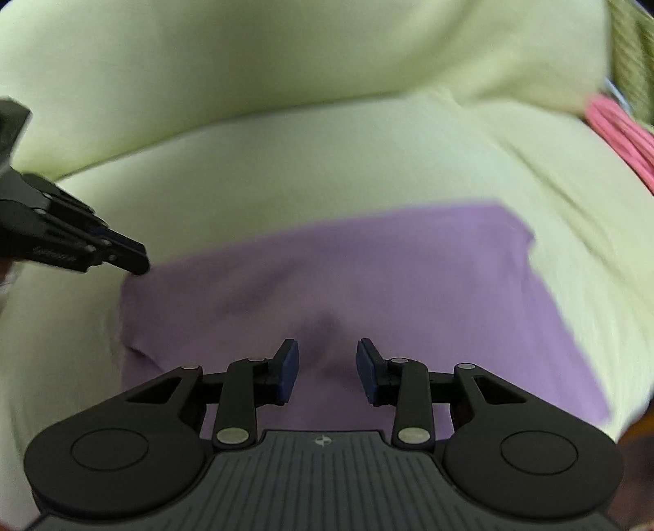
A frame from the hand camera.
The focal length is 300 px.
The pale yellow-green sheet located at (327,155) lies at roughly 354 mm from the camera.
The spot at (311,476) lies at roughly 46 mm from the camera.
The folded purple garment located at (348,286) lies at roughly 236 mm from the camera.
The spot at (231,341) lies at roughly 211 mm from the camera.
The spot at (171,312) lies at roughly 224 mm from the camera.
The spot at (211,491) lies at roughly 39 mm from the camera.
